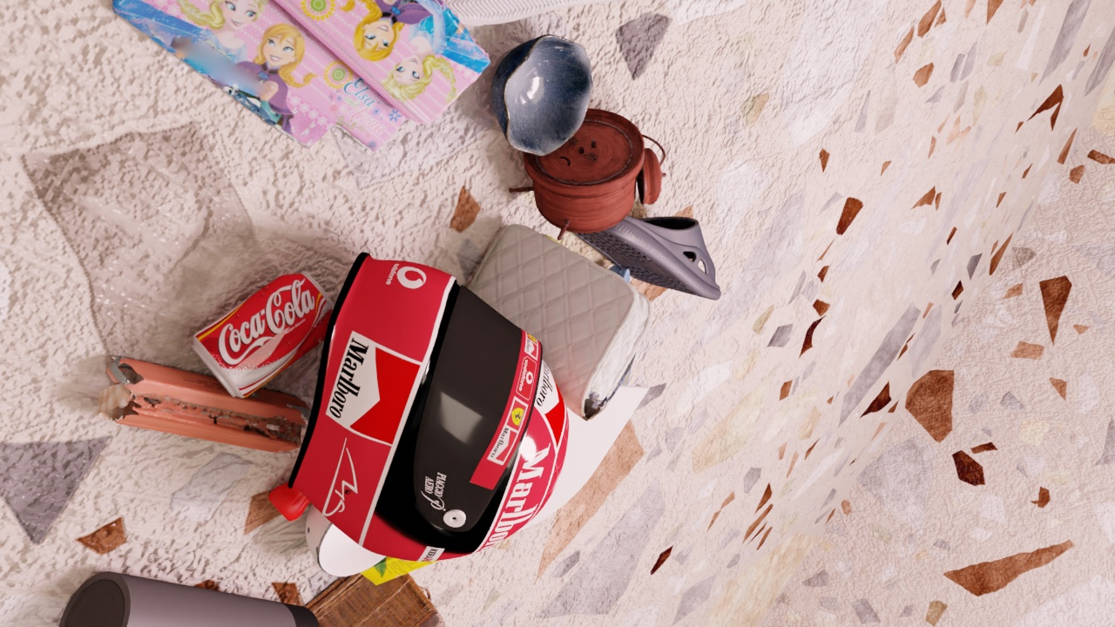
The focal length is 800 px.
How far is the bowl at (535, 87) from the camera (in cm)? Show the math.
Edges: (542, 35), (541, 156)
True size across the line of sight ≈ 11.1 cm
Size in the image = √((542 − 541)² + (156 − 35)²) = 121 px
Depth = focal length × true size / size in the image = 800 × 11.1 / 121 = 73.4 cm
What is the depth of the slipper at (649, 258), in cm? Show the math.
Edges: (577, 234), (715, 270)
True size across the line of sight ≈ 17.1 cm
Size in the image = √((715 − 577)² + (270 − 234)²) = 143 px
Depth = focal length × true size / size in the image = 800 × 17.1 / 143 = 95.7 cm
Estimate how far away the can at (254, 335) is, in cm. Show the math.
Edges: (211, 373), (322, 290)
True size across the line of sight ≈ 11.3 cm
Size in the image = √((322 − 211)² + (373 − 290)²) = 139 px
Depth = focal length × true size / size in the image = 800 × 11.3 / 139 = 65.0 cm
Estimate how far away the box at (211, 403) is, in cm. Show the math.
Edges: (106, 387), (304, 429)
True size across the line of sight ≈ 16.8 cm
Size in the image = √((304 − 106)² + (429 − 387)²) = 202 px
Depth = focal length × true size / size in the image = 800 × 16.8 / 202 = 66.5 cm
